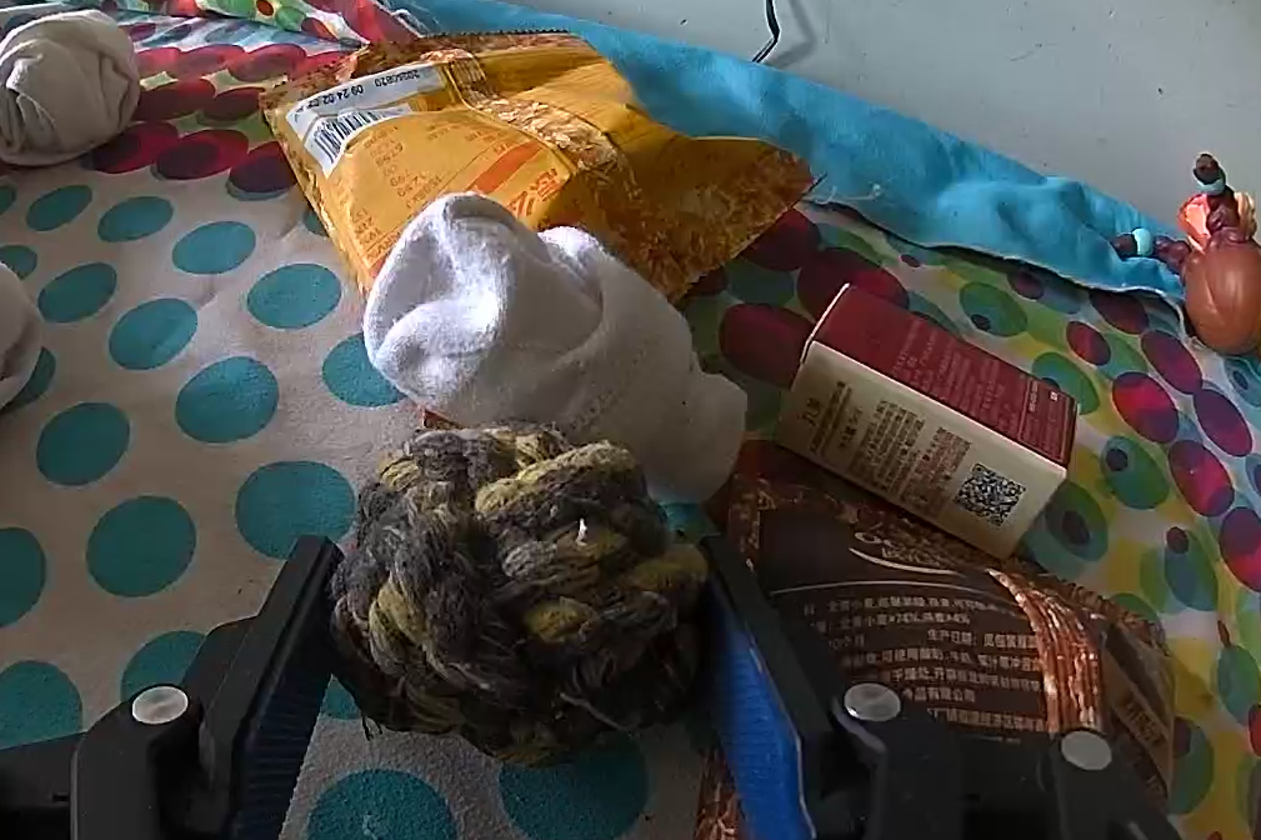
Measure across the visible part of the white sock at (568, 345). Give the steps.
Actual span ≈ 6.9 cm
Edges: (374, 274), (745, 411)
Span in pixels = sqrt((745 - 374)^2 + (411 - 274)^2) = 395 px
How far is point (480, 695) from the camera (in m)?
0.090
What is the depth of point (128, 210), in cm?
20.8
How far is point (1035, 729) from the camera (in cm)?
9.2
